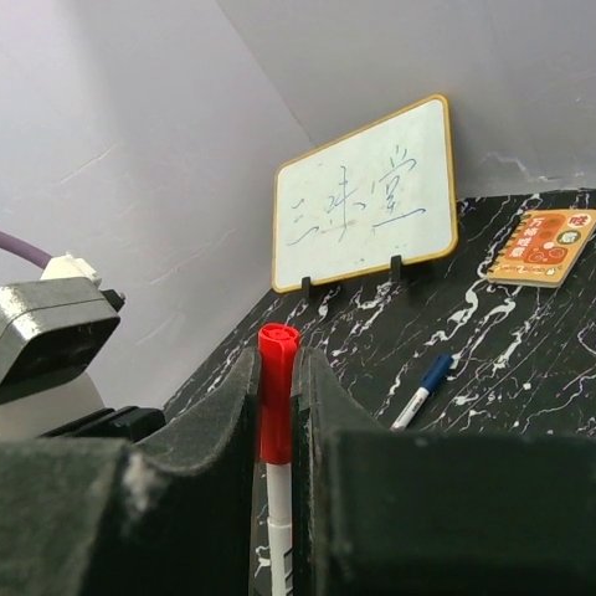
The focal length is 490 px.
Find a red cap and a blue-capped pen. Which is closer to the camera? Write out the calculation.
Red cap: pixel (277, 338), depth ≈ 14.1 cm
Blue-capped pen: pixel (431, 379), depth ≈ 44.8 cm
Compare the depths: 14.1 < 44.8
Answer: red cap
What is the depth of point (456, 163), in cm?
65.5
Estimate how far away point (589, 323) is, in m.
0.404
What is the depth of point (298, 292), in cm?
75.5
